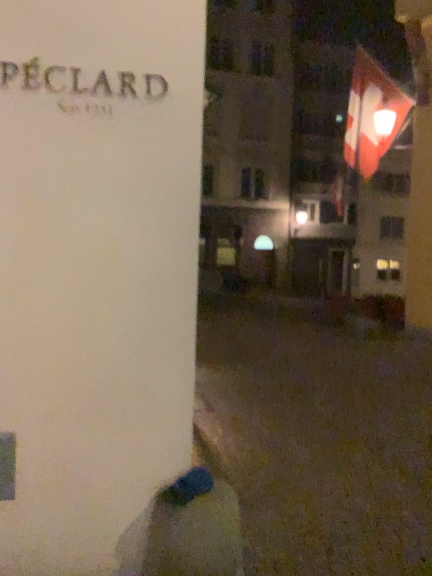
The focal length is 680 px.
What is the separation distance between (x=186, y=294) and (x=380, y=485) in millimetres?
2191

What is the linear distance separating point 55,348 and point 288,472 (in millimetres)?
2162

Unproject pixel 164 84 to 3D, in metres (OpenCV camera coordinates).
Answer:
(-0.22, -0.88, 2.95)

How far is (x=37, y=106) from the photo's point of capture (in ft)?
9.56

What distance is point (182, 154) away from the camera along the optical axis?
298 cm

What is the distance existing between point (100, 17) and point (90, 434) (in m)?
1.81

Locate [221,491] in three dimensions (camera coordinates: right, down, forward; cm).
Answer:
(2, 89, 303)

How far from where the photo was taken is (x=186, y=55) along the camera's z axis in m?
2.96

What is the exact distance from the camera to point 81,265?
9.85ft

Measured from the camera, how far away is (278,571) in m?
3.32

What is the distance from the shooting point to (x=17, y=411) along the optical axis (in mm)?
3028

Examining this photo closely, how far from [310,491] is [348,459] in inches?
24.5

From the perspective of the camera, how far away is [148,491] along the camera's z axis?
312cm

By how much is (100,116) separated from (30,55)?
0.38 metres

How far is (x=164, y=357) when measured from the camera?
3065 mm

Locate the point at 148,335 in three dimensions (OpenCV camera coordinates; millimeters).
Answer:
(-299, 210, 3051)

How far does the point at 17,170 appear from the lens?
293 centimetres
